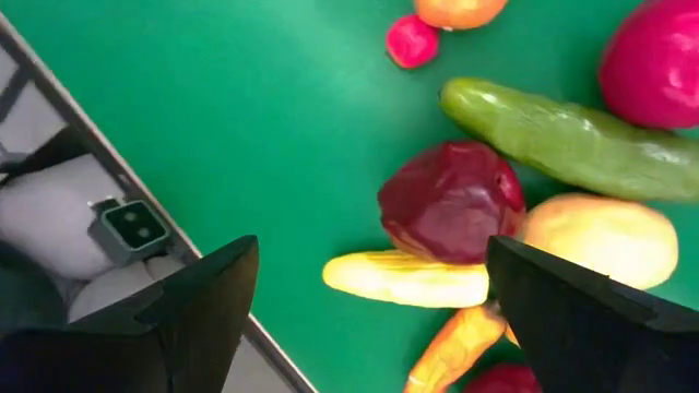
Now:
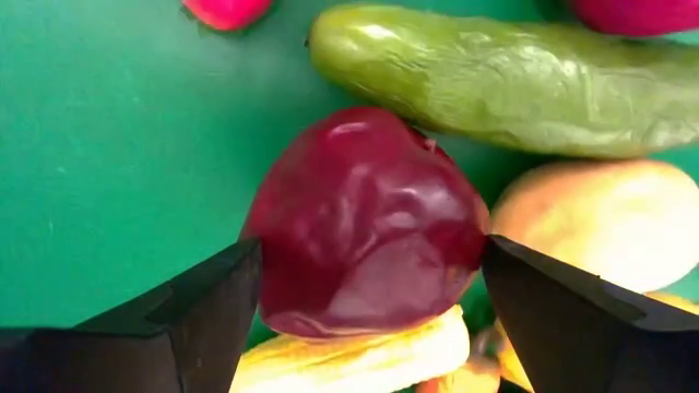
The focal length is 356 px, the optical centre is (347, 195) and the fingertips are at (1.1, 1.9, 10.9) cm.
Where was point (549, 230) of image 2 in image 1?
[557, 224]
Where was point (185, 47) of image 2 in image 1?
[381, 71]
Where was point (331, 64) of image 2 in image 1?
[449, 105]
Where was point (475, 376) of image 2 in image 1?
[485, 320]
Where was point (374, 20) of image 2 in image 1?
[477, 87]
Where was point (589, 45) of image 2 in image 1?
[608, 124]
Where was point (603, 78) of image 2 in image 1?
[608, 143]
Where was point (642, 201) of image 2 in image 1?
[625, 224]
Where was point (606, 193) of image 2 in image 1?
[601, 213]
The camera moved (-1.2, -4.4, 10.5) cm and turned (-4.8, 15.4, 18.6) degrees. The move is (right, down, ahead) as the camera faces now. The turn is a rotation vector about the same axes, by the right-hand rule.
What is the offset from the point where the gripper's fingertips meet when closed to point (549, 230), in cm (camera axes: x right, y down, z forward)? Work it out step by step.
Match in image 1: (557, 224)
Lens distortion: small
With the camera's turn undone = (557, 224) rotated by (4.8, -15.4, -18.6) degrees = (439, 146)
Disparity in x = 439 - 549 = -110 px
Pixels from centre = 439 - 347 = 92 px
Depth = (focal length · move right - pixels from centre · move ahead) / disparity = (356 · (-1.2) - 92 · 10.5) / (-110) = (-427.2 - 966) / (-110) = -1393.2 / (-110) = 12.7 cm
Right of the camera ≈ 7.4 cm
Down from the camera ≈ 1.3 cm
From the fingertips = (right, down, depth) - fingertips = (7.4, 1.3, 12.7) - (1.1, 1.9, 10.9) = (6.3, -0.6, 1.8) cm
Would closing now pinch that exact spot? no
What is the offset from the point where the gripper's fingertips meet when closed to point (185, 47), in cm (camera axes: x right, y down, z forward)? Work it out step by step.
Match in image 1: (381, 71)
Lens distortion: too large to triangulate
Depth ≈ 13.4 cm
Right of the camera = (x - centre x) · depth / focal length = (185 - 347) · 13.4 / 356 = -6.1 cm
Down from the camera = (y - centre y) · depth / focal length = (47 - 195) · 13.4 / 356 = -5.6 cm
From the fingertips = (right, down, depth) - fingertips = (-6.1, -5.6, 13.4) - (1.1, 1.9, 10.9) = (-7.2, -7.5, 2.5) cm
Would closing now pinch that exact spot? no
